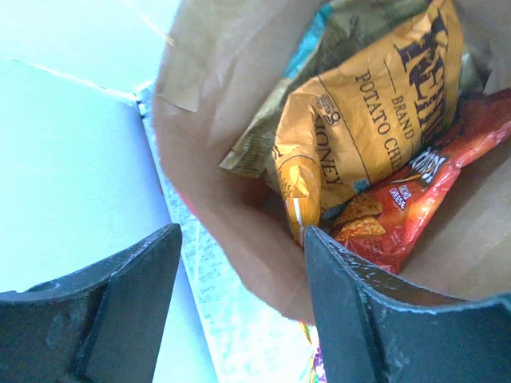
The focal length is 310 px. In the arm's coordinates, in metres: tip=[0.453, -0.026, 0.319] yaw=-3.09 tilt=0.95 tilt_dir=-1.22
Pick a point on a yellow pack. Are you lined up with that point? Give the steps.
Yellow pack: pixel (357, 121)
Spot straight below the gripper: (318, 218)
Gap right in the picture ≈ 0.030 m
Gap up in the picture ≈ 0.094 m
Picture right, in the arm's axes = (cos(yaw), sin(yaw)) = (cos(-3.09), sin(-3.09)) = (-0.999, -0.052)
Picture up, in the arm's axes = (-sin(yaw), cos(yaw)) = (0.052, -0.999)
Move = gap right * picture right + gap up * picture up = 0.030 * (-0.999, -0.052) + 0.094 * (0.052, -0.999) = (-0.025, -0.095) m
New position = tip + move = (0.453, -0.026) + (-0.025, -0.095) = (0.428, -0.121) m
Length of the move = sqrt((-0.025)^2 + (-0.095)^2) = 0.098 m
Lined up (within 0.02 m)? 0.098 >= 0.02, so no
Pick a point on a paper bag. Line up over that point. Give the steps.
Paper bag: pixel (229, 53)
Spot straight below the gripper: (318, 218)
Gap right in the picture ≈ -0.074 m
Gap up in the picture ≈ 0.150 m
Picture right, in the arm's axes = (cos(yaw), sin(yaw)) = (cos(-3.09), sin(-3.09)) = (-0.999, -0.052)
Picture up, in the arm's axes = (-sin(yaw), cos(yaw)) = (0.052, -0.999)
Move = gap right * picture right + gap up * picture up = -0.074 * (-0.999, -0.052) + 0.150 * (0.052, -0.999) = (0.082, -0.146) m
New position = tip + move = (0.453, -0.026) + (0.082, -0.146) = (0.535, -0.172) m
Length of the move = sqrt(0.082^2 + (-0.146)^2) = 0.167 m
Lined up before moving (within 0.02 m)? 0.167 >= 0.02, so no
